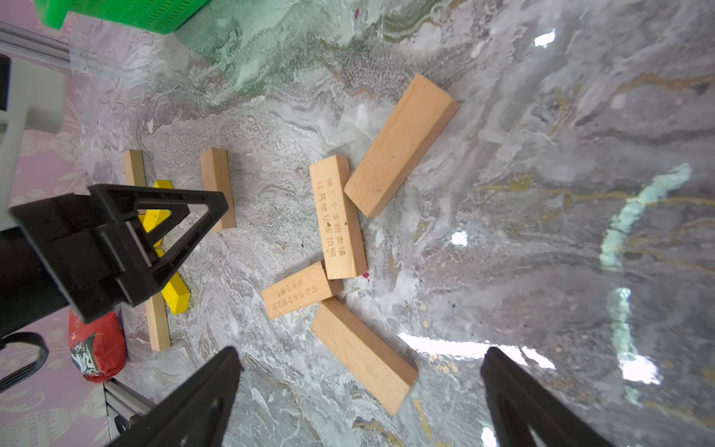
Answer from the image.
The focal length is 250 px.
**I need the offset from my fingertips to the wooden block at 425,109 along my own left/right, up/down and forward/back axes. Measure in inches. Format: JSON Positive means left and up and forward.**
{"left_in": -1.3, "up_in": 3.0, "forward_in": 3.0}

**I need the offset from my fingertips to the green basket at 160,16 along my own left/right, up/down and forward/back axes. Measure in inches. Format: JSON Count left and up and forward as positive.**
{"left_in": 7.9, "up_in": 5.7, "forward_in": 9.6}

